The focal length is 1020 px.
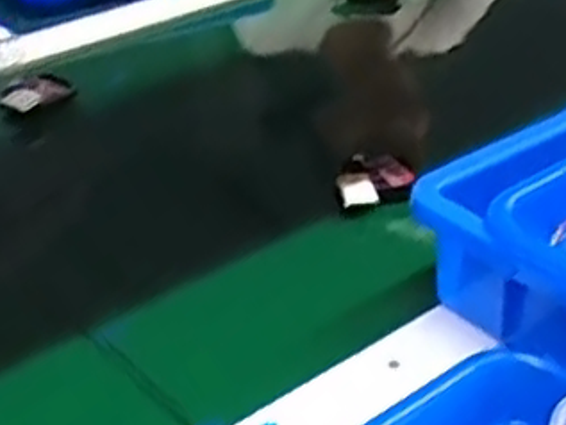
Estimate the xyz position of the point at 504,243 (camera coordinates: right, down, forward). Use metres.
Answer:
(0.091, 0.013, 0.419)

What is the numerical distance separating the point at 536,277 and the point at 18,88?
39.8 cm

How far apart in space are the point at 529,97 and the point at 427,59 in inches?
6.43

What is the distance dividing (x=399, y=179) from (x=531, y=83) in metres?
1.01

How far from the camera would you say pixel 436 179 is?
0.46 m

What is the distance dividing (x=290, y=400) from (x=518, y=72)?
117.4cm

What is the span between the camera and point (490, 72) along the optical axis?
5.049 ft

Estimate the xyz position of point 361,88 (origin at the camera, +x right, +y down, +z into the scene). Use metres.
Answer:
(0.120, -0.188, 1.558)

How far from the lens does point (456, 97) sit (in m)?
1.59

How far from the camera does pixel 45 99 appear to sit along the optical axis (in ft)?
2.19

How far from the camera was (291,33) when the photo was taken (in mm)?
1414

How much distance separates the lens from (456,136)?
1635 millimetres

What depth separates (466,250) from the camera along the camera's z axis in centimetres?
43.7

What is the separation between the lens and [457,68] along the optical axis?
1.55 metres

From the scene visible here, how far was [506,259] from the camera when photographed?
420mm

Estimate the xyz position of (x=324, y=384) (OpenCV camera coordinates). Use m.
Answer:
(0.018, 0.075, 0.444)
